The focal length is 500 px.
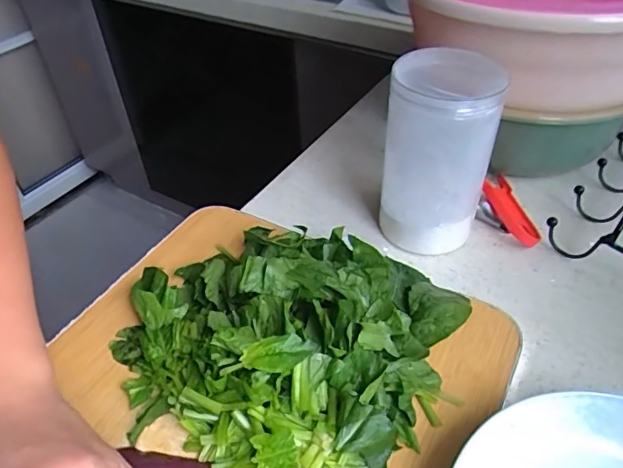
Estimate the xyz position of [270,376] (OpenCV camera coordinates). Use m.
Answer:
(-0.024, 0.085, 0.302)

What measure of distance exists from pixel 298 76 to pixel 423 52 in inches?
29.18

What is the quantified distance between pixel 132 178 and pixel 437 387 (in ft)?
5.281

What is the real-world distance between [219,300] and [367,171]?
0.750ft

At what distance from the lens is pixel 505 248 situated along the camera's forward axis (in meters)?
0.447

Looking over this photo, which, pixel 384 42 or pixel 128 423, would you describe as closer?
pixel 128 423

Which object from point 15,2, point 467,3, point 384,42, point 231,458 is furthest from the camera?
point 15,2

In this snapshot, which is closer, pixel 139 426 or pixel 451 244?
pixel 139 426

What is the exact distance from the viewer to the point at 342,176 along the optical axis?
52.3cm

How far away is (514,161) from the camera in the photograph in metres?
0.499

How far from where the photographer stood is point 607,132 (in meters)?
0.501

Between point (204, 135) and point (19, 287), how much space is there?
119.8cm

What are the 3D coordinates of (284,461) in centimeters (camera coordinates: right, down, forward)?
(-1.5, 12.9, 28.5)

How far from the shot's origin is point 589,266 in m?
0.426

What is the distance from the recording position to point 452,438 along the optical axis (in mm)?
309

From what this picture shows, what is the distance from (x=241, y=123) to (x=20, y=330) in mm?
1117

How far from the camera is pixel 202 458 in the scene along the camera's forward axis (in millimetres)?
299

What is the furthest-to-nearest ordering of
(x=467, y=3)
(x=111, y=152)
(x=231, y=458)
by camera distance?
(x=111, y=152), (x=467, y=3), (x=231, y=458)

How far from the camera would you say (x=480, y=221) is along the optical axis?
470 millimetres

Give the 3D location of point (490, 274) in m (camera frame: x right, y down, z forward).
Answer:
(0.152, 0.034, 0.426)

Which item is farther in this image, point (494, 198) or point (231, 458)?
point (494, 198)

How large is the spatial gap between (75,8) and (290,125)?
0.667 meters

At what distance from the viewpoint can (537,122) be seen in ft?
1.492
